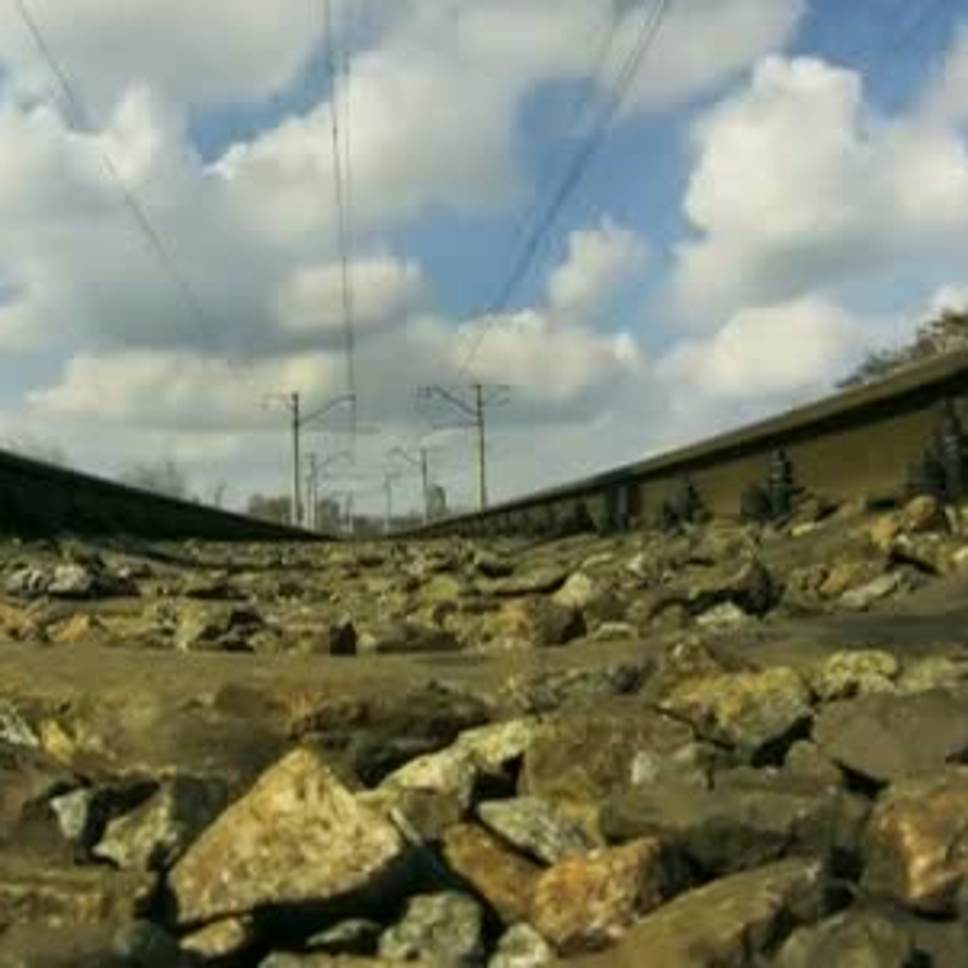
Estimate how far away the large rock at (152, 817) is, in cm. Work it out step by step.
Endpoints: (118, 866), (212, 778)
Physical size ≈ 20.1 cm
Size in pixels = √((212 - 118)² + (866 - 778)²) = 129 px
Focal length ≈ 1730 px
Distance from the camera = focal length × physical size / size in pixels = 1730 × 20.1 / 129 = 269.6 cm
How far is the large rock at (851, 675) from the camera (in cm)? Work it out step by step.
Endpoints: (812, 679), (901, 665)
Physical size ≈ 18.3 cm
Size in pixels = √((901 - 812)² + (679 - 665)²) = 90 px
Distance from the camera = focal length × physical size / size in pixels = 1730 × 18.3 / 90 = 351.8 cm
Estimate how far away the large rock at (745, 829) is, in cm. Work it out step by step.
Endpoints: (605, 835), (855, 802)
Physical size ≈ 37.7 cm
Size in pixels = √((855 - 605)² + (835 - 802)²) = 252 px
Distance from the camera = focal length × physical size / size in pixels = 1730 × 37.7 / 252 = 258.8 cm
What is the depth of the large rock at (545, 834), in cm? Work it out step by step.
Endpoints: (476, 809), (599, 837)
Physical size ≈ 20.3 cm
Size in pixels = √((599 - 476)² + (837 - 809)²) = 126 px
Distance from the camera = focal length × physical size / size in pixels = 1730 × 20.3 / 126 = 278.7 cm
